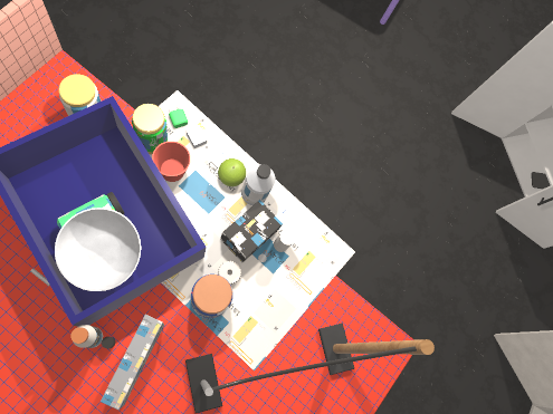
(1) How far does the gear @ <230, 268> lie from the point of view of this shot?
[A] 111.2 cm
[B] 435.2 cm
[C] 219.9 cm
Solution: A
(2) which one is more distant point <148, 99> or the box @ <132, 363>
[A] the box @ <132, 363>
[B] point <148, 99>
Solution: B
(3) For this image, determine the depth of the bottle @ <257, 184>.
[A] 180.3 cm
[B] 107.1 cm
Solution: B
